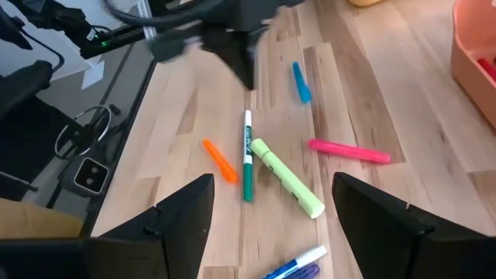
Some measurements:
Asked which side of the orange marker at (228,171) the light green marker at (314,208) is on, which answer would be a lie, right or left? Left.
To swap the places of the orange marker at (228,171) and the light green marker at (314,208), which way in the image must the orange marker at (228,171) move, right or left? Right.
